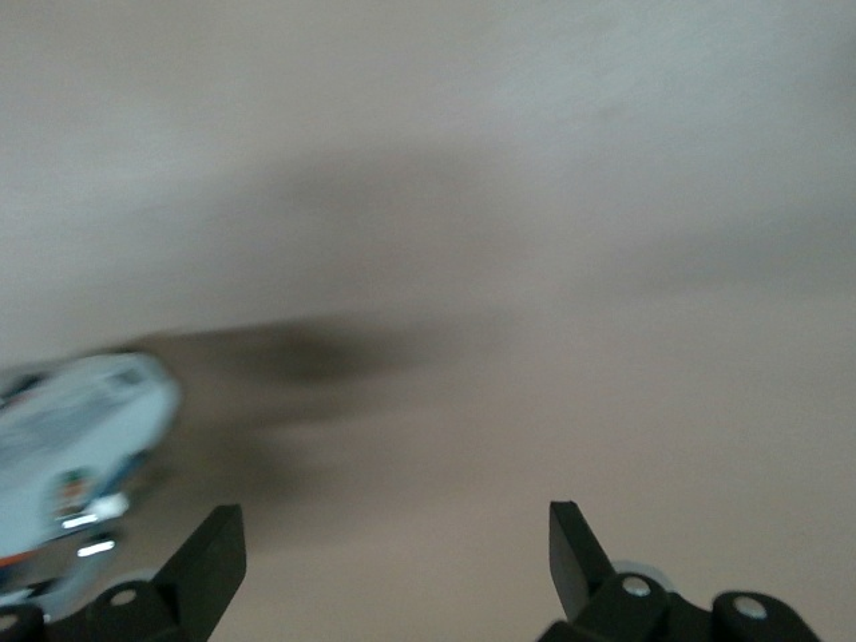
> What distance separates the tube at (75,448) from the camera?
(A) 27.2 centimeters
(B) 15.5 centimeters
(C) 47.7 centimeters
(A)
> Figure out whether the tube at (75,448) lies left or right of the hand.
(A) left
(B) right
(A)
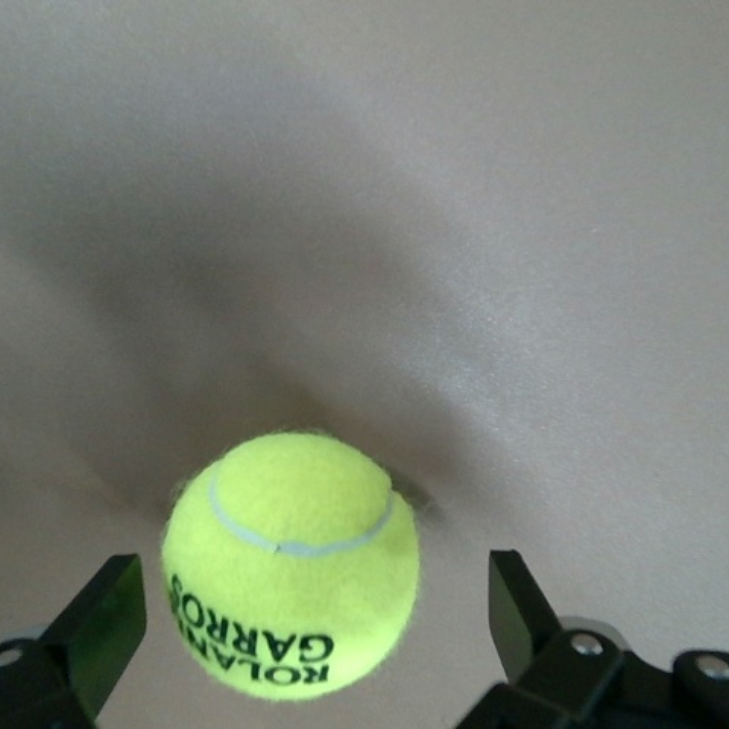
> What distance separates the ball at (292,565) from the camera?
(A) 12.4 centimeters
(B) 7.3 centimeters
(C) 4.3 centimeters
(A)
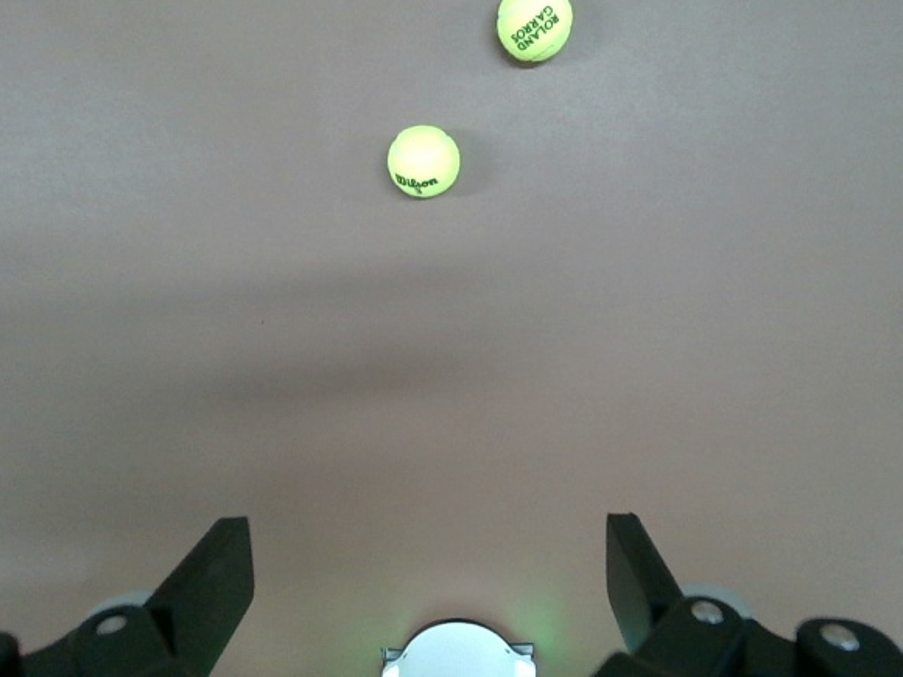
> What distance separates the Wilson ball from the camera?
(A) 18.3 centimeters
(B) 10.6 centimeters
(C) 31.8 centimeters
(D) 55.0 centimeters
(D)
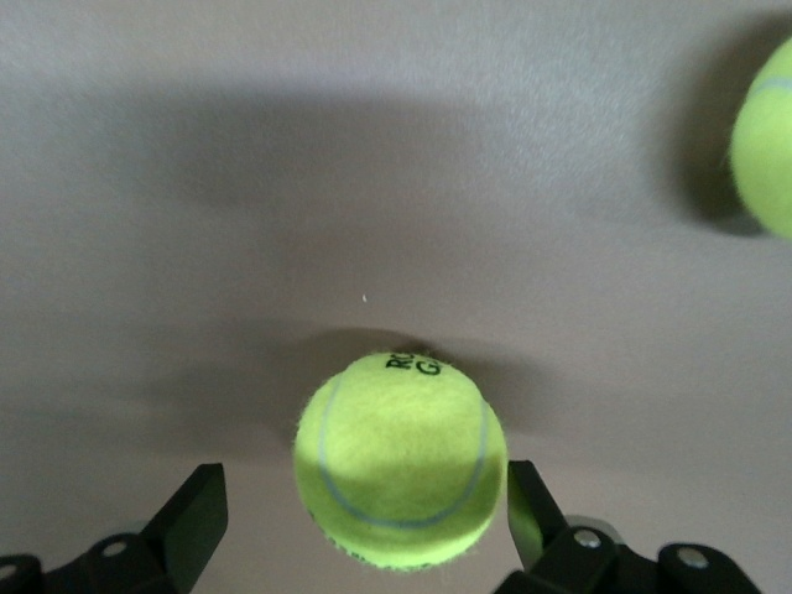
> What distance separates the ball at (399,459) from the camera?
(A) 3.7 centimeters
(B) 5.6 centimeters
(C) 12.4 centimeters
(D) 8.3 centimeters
(C)
